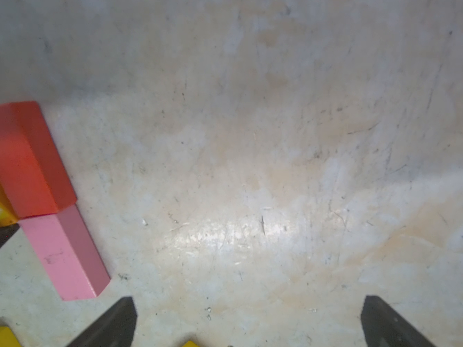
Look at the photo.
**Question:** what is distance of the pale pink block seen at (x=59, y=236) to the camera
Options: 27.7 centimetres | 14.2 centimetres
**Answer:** 14.2 centimetres

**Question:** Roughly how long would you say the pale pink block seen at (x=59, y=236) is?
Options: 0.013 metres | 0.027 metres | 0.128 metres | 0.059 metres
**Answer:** 0.059 metres

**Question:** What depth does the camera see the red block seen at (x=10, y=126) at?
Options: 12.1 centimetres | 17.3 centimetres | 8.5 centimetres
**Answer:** 12.1 centimetres

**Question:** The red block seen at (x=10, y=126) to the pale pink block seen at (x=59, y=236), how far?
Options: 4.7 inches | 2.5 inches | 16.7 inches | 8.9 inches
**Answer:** 2.5 inches

